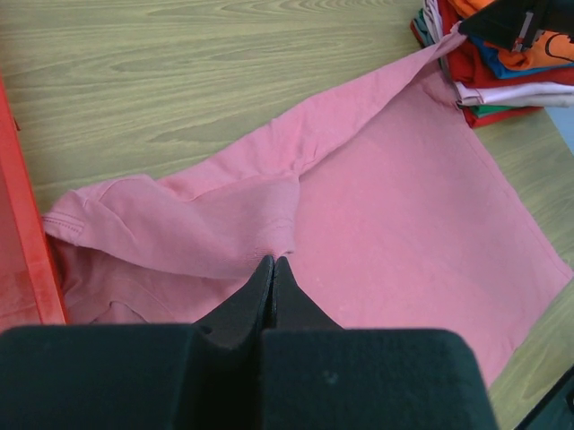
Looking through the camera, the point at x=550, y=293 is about 0.523 m away.
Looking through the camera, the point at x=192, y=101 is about 0.398 m away.
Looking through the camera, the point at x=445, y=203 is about 0.497 m away.
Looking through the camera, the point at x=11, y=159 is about 0.240 m away.
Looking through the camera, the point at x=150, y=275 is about 0.312 m away.
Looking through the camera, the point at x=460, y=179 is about 0.527 m away.
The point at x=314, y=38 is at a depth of 0.508 m.
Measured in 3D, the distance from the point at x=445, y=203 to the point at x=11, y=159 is 0.487 m.
